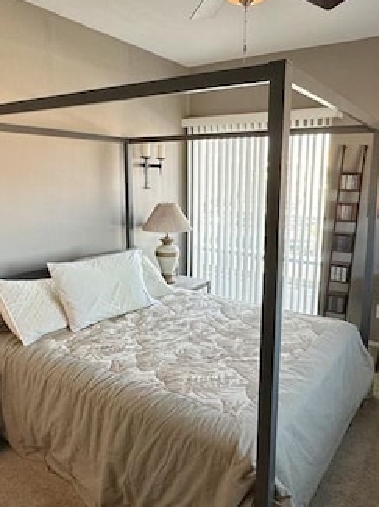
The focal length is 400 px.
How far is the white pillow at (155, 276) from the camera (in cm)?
321.1
